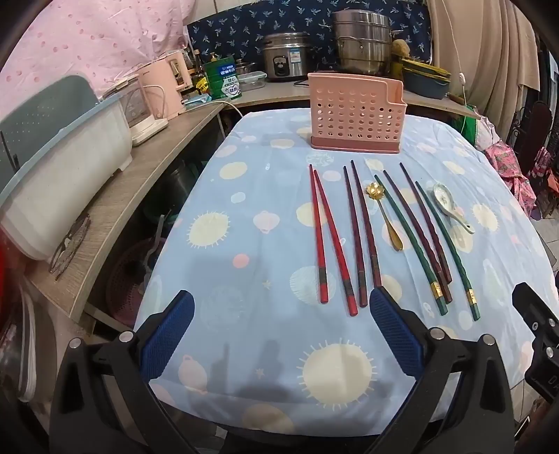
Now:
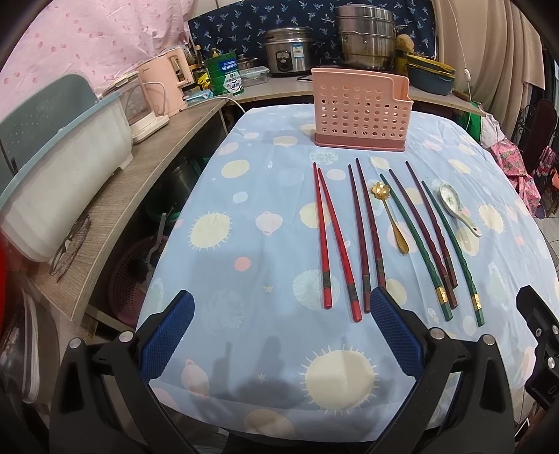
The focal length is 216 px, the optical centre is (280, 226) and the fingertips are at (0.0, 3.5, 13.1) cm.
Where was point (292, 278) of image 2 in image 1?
[290, 274]
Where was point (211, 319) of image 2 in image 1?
[211, 315]
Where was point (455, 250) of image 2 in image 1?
[449, 247]
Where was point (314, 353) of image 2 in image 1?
[312, 347]
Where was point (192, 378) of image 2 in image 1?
[190, 375]
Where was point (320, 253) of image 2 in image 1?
[317, 250]
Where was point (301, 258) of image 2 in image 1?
[299, 255]
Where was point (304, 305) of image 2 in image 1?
[301, 300]
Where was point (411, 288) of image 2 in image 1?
[405, 284]
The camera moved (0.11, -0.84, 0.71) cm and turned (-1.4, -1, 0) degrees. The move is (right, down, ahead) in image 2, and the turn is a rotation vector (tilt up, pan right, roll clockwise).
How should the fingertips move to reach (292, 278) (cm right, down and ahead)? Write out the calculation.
Same point in image 1: (290, 274)
Lens distortion: small
With the camera's turn undone = (290, 274) rotated by (1.4, 1, 0) degrees = (294, 269)
Shift in y = 269 − 278 = -9 px, too small to triangulate
Depth ≈ 22.5 cm
Right of the camera = (x − centre x) × depth / focal length = (292 − 280) × 22.5 / 216 = 1.2 cm
Down from the camera = (y − centre y) × depth / focal length = (278 − 226) × 22.5 / 216 = 5.4 cm
Offset = (right, down, depth) − fingertips = (1.2, 5.4, 22.5) − (0.0, 3.5, 13.1) = (1.2, 1.9, 9.4) cm
Is that point where the fingertips would close? no
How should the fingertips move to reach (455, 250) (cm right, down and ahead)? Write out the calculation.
Same point in image 1: (449, 247)
Lens distortion: too large to triangulate
Depth ≈ 20.9 cm
Right of the camera ≈ 22.7 cm
Down from the camera ≈ 3.0 cm
Offset = (right, down, depth) − fingertips = (22.7, 3.0, 20.9) − (0.0, 3.5, 13.1) = (22.7, -0.5, 7.8) cm
Is that point where the fingertips would close? no
